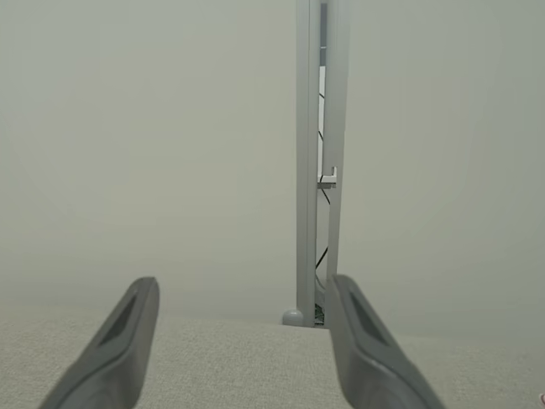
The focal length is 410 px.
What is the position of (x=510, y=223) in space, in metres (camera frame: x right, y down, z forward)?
(0.365, 0.031, 0.668)

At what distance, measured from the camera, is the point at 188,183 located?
72.6cm

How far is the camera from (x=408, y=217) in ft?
2.27

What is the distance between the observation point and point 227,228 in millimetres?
733

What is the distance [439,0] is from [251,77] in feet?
0.93

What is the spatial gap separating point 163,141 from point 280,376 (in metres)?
0.49

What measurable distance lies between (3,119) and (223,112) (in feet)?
1.36

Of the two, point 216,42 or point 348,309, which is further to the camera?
point 216,42

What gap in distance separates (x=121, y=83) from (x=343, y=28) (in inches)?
14.40

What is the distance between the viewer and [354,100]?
674mm

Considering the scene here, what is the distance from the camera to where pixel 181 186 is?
2.389ft

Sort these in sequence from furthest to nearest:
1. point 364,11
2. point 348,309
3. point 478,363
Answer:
point 364,11
point 478,363
point 348,309

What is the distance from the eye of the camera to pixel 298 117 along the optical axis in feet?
2.26

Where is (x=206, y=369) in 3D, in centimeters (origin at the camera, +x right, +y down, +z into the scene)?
(-6.0, 15.1, 36.4)

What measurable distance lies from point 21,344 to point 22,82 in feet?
1.66

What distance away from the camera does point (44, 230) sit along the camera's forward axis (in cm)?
77.7

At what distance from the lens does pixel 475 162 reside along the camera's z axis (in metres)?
0.66

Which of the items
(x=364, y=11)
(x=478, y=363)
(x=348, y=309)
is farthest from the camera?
(x=364, y=11)

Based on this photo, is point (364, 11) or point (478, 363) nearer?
point (478, 363)

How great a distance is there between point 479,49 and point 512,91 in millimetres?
76

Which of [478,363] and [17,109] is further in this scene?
[17,109]

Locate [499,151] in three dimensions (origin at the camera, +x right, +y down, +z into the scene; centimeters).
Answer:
(33.4, -7.6, 65.1)

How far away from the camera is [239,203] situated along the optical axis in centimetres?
72.3
